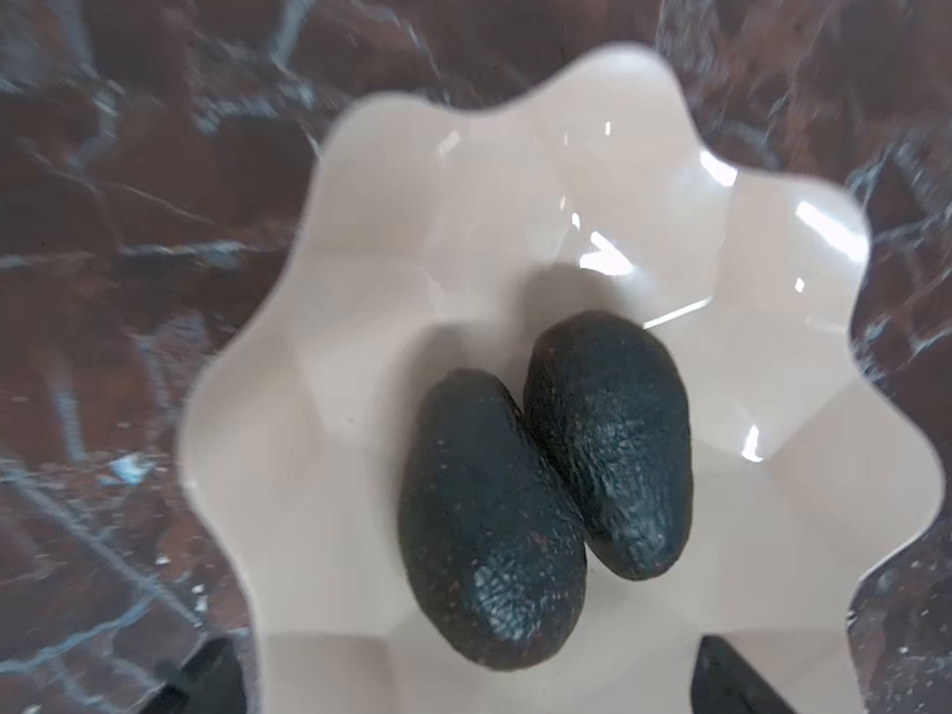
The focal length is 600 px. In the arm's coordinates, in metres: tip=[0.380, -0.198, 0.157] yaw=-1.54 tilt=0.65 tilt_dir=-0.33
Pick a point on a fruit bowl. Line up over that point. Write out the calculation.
Fruit bowl: at (483, 224)
Where the gripper would land: (370, 537)
Gap right in the picture ≈ 0.039 m
Gap up in the picture ≈ 0.105 m
Picture right, in the arm's axes = (cos(yaw), sin(yaw)) = (cos(-1.54), sin(-1.54)) = (0.031, -1.000)
Picture up, in the arm's axes = (-sin(yaw), cos(yaw)) = (1.000, 0.031)
Move = gap right × picture right + gap up × picture up = 0.039 × (0.031, -1.000) + 0.105 × (1.000, 0.031) = (0.106, -0.036) m
New position = tip + move = (0.380, -0.198) + (0.106, -0.036) = (0.486, -0.234) m
Distance to move = √(0.106² + (-0.036)²) = 0.112 m
Already lined up (within 0.02 m)? 0.112 ≥ 0.02, so no
